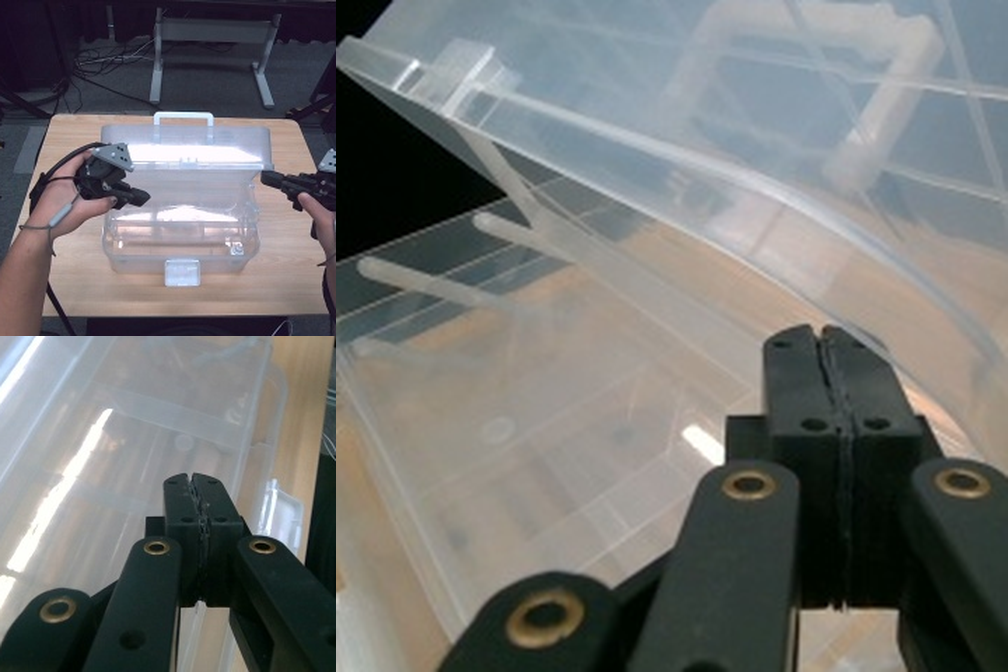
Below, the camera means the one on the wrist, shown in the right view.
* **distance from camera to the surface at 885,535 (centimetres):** 8
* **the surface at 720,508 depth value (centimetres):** 7
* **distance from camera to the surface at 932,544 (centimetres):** 6
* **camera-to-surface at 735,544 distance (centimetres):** 6
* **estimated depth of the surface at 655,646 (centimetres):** 5
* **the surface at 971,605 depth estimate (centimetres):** 5
